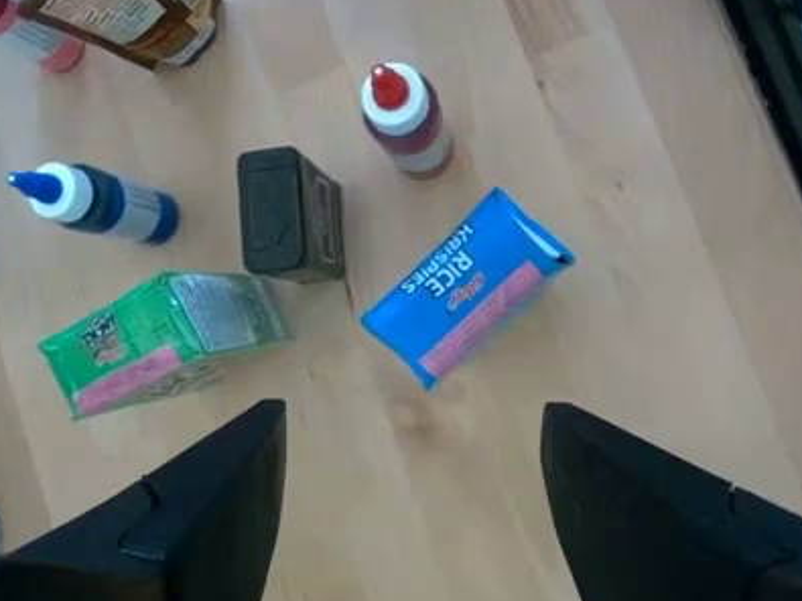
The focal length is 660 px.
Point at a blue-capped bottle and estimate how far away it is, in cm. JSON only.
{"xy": [104, 206], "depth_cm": 33.7}
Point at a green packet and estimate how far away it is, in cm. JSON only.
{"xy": [145, 350], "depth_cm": 27.2}
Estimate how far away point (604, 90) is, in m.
0.347
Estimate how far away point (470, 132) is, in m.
0.363
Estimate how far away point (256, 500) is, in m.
0.085
